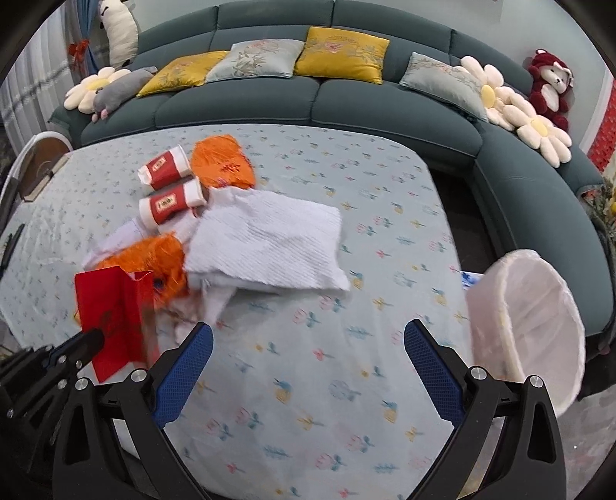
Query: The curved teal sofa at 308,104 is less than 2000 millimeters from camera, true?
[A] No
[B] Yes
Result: B
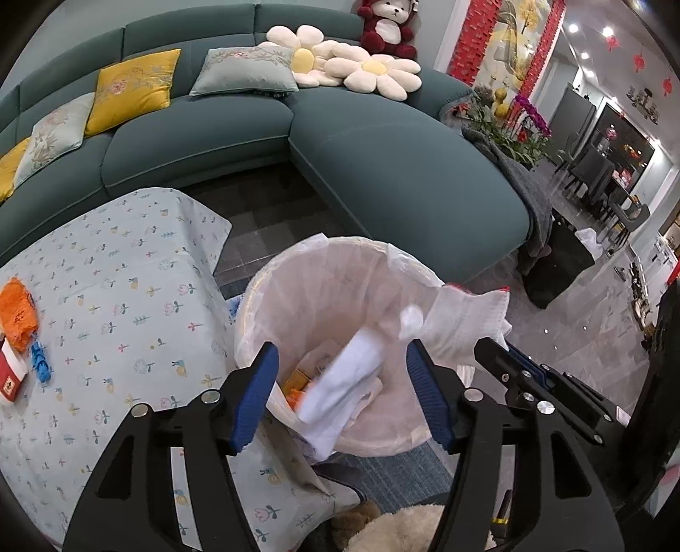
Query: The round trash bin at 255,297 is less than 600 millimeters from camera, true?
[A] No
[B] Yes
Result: B
